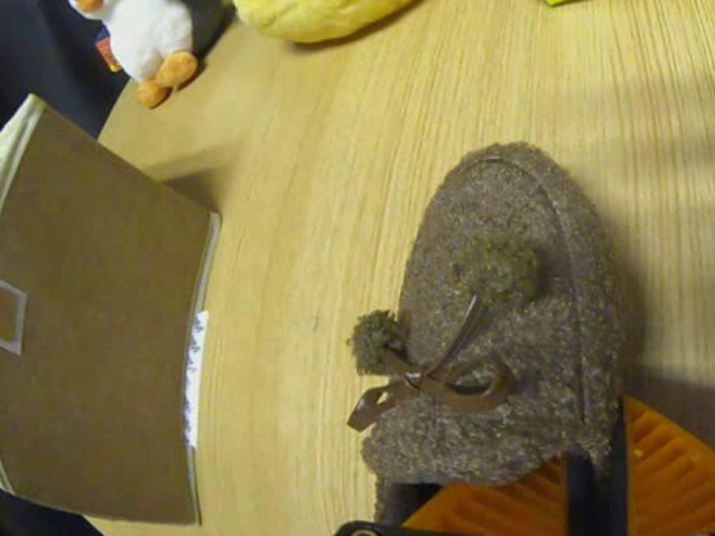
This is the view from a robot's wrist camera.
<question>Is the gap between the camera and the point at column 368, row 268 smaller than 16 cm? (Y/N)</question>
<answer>N</answer>
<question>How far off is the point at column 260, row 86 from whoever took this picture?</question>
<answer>approximately 43.2 cm</answer>
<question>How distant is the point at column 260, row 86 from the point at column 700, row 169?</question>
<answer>approximately 37.2 cm</answer>
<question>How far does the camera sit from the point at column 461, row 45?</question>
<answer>approximately 30.3 cm</answer>
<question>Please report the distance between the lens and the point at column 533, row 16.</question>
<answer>approximately 27.6 cm</answer>
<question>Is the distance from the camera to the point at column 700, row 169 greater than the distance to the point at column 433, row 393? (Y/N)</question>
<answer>Y</answer>
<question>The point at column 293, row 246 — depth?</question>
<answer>approximately 32.7 cm</answer>
